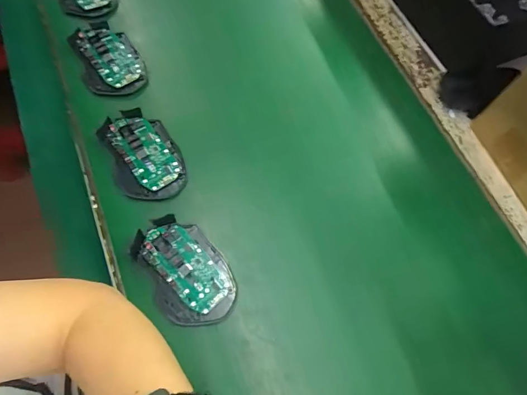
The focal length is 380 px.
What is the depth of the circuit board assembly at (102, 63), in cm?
49.2
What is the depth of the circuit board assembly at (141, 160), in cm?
43.1
